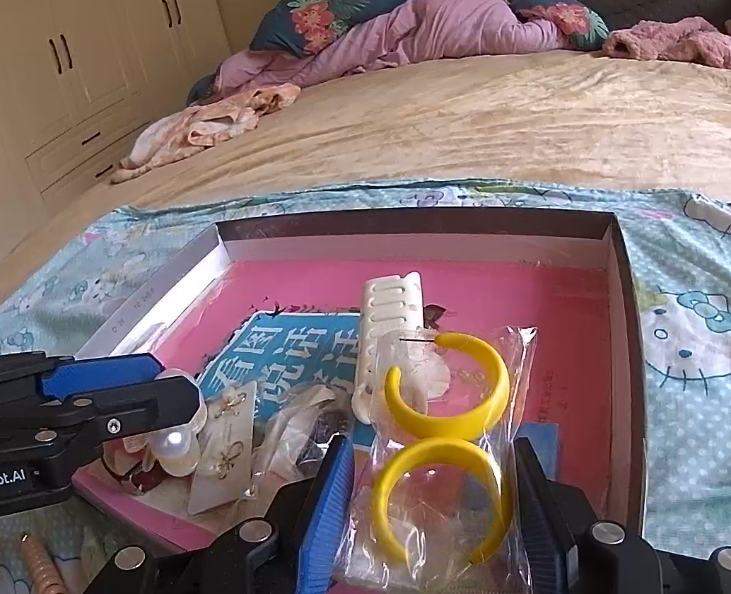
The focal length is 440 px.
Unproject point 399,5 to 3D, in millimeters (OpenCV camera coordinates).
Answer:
(75, -985, 1220)

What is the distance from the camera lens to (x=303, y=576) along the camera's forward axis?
6.7 centimetres

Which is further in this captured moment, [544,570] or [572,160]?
[572,160]

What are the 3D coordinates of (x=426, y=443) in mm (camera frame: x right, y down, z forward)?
(15, 37, 104)

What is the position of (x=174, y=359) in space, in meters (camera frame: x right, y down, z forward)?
(-0.127, 0.038, 0.265)

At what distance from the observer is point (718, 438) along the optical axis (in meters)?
0.125

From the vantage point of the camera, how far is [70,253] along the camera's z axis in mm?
562

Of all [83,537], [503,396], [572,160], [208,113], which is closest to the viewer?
[503,396]

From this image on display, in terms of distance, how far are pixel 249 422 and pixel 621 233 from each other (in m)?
0.206

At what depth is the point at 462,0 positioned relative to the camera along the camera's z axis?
1.130 metres

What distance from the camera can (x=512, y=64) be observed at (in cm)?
95.4

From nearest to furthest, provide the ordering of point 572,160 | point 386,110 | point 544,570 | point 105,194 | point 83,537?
point 544,570, point 83,537, point 572,160, point 386,110, point 105,194

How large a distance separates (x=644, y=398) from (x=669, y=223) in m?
0.204

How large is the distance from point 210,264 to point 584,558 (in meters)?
0.334

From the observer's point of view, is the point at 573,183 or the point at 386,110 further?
the point at 386,110

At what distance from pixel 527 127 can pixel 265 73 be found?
1164 mm

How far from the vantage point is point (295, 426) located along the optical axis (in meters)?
0.153

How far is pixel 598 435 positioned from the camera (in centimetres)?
14.8

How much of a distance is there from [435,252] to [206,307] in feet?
0.556

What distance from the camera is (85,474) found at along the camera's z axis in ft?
0.648

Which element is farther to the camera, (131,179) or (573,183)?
(131,179)

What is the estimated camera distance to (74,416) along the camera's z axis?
111 millimetres

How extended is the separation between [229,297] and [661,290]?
0.286 metres
